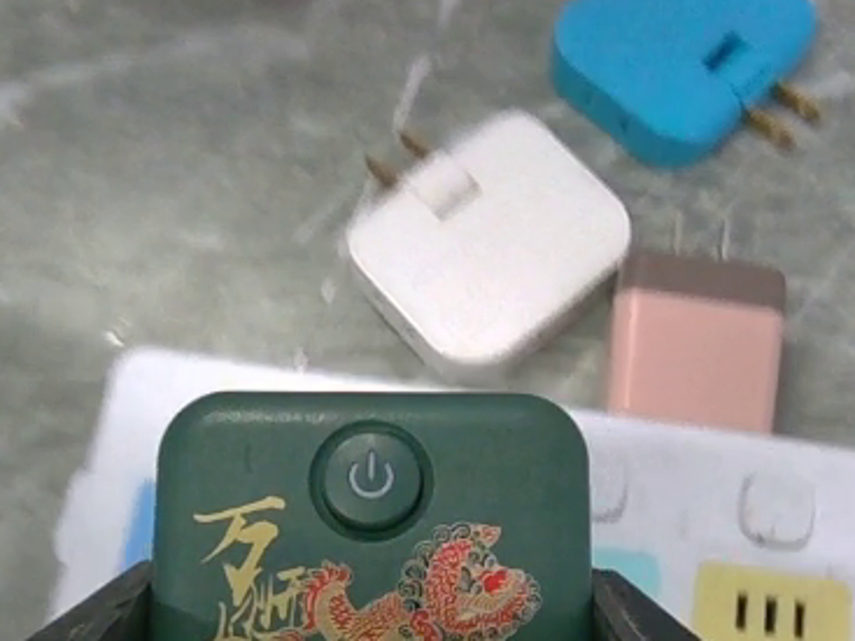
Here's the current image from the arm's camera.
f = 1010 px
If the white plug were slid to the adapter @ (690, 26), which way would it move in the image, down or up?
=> up
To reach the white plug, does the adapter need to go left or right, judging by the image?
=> left
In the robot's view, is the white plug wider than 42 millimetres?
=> Yes
